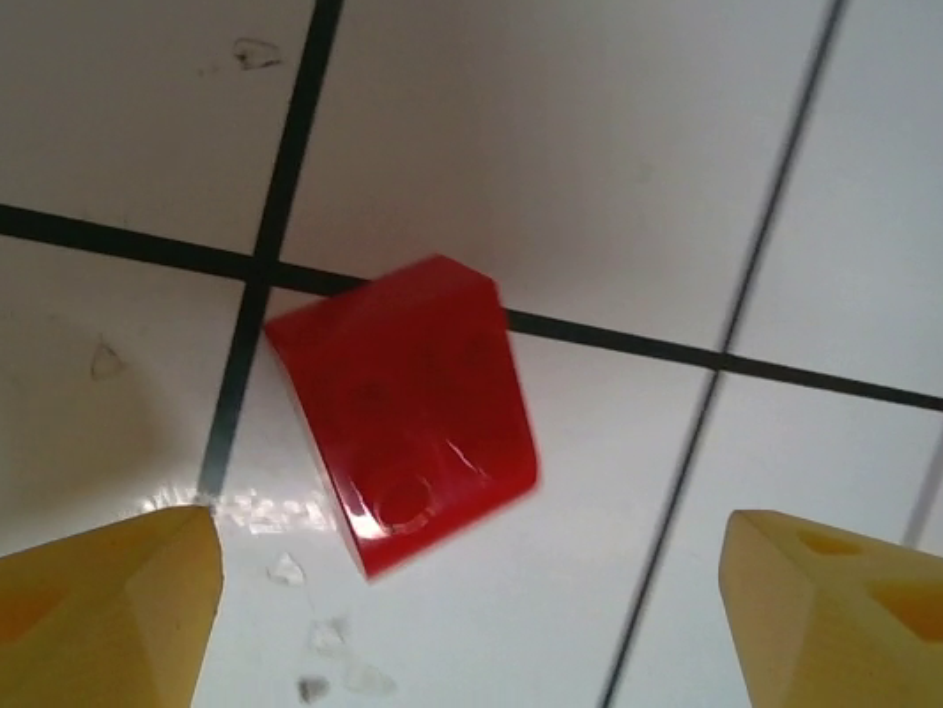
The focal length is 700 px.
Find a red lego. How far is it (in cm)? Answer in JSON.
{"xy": [406, 411], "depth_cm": 9.8}
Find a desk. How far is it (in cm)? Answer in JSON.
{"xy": [605, 89], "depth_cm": 12.3}
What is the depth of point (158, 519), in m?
0.09
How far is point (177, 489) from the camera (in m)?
0.11
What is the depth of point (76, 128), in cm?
9.1
